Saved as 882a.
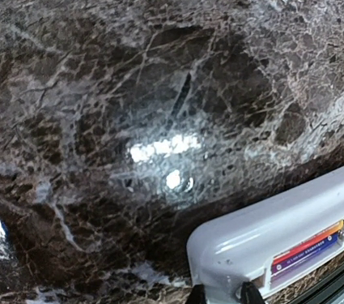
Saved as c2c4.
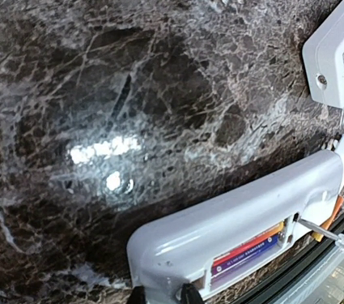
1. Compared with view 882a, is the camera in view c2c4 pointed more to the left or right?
Right
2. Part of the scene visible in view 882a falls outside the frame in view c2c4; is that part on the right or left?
Left
